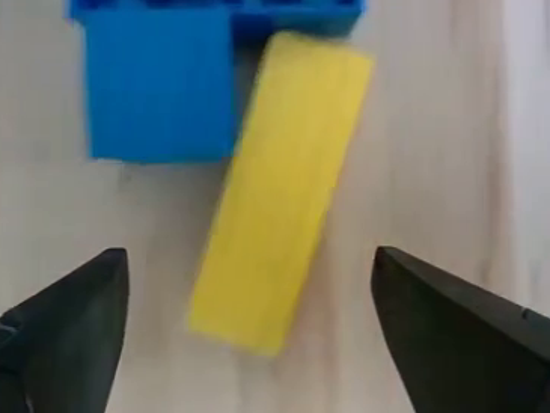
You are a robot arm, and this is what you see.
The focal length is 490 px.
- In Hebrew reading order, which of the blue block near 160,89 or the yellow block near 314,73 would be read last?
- The blue block.
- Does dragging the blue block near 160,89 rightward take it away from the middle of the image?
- No.
